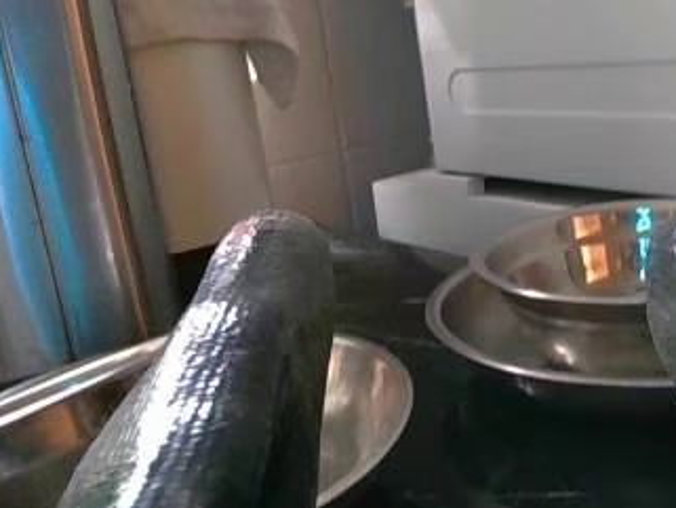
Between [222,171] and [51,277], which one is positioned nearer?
[51,277]

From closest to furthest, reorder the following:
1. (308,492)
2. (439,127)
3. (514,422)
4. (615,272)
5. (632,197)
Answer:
1. (308,492)
2. (514,422)
3. (615,272)
4. (632,197)
5. (439,127)

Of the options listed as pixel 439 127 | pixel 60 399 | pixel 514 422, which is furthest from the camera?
pixel 439 127

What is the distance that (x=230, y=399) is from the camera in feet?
0.214

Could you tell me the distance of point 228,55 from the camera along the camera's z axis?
59.5cm

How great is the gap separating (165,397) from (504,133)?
0.560 m

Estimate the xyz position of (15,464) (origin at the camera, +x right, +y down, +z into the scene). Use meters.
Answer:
(-0.103, 0.068, 0.284)

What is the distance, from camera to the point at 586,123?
0.529m

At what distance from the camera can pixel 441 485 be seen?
1.054 ft

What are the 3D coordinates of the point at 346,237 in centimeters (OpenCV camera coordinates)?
(0.8, -1.3, 69.4)

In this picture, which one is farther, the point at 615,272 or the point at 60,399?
the point at 615,272

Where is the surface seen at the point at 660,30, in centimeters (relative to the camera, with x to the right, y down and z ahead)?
(18.4, -12.6, 46.1)

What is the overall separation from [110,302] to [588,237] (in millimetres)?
256

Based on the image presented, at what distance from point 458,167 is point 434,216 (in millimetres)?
46

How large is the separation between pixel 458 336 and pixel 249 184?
269mm

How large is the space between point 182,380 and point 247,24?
55.1 centimetres

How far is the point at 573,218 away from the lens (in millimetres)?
428

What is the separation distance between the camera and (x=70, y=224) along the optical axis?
1.480 feet

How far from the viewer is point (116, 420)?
68mm

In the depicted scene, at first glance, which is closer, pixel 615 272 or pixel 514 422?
pixel 514 422

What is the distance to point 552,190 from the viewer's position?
1.926ft

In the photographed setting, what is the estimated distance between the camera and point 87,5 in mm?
434

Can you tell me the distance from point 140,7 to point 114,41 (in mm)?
117
